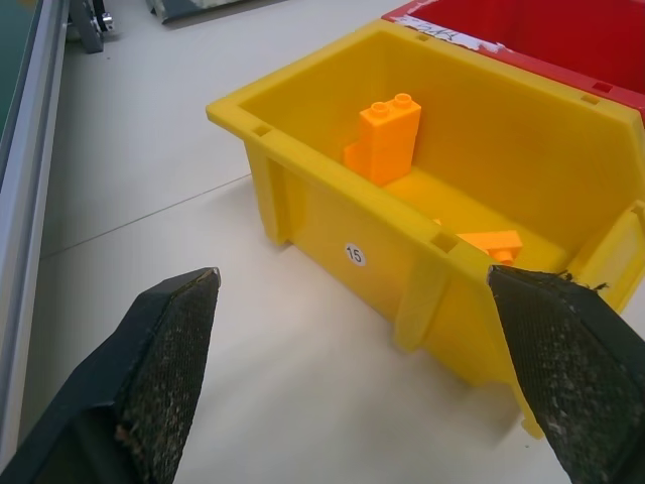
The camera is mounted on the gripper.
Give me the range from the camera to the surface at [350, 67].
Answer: 21.8 cm
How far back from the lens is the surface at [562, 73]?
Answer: 19.2 cm
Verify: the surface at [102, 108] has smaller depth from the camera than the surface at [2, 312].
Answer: No
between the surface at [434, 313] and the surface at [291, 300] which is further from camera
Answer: The surface at [291, 300]
